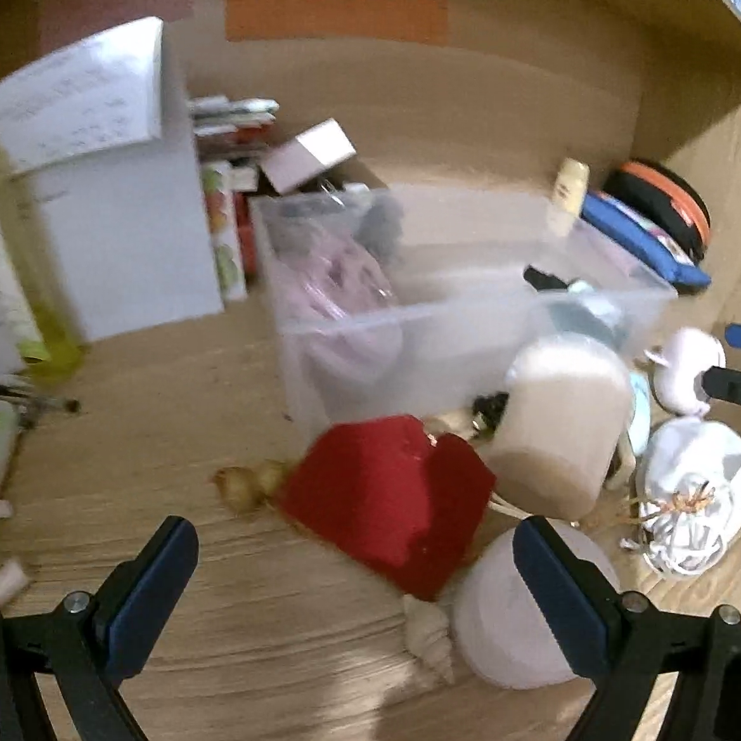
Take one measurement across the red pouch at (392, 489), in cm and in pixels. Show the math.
True size ≈ 5.8 cm
Edge pixels: (350, 558), (427, 433)
Apparent size = √((427 - 350)² + (558 - 433)²) = 147 px
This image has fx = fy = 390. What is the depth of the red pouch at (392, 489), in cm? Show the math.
Distance = focal length · true size / apparent size = 390 · 5.8 / 147 = 15.4 cm
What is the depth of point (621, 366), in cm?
14.4
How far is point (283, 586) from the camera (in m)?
0.146
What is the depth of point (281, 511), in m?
0.163
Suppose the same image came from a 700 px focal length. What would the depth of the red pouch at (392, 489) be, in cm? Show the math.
Distance = focal length · true size / apparent size = 700 · 5.8 / 147 = 27.6 cm
